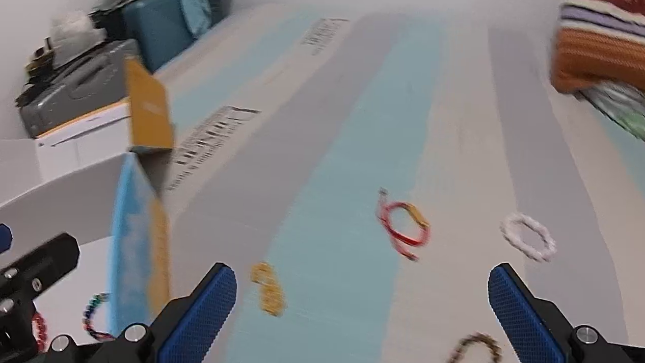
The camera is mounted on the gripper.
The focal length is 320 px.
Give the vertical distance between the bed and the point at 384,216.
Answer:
It's 0.0 centimeters up.
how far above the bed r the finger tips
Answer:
I'd estimate 18.1 centimeters.
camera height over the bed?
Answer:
The camera is at 29.4 centimeters.
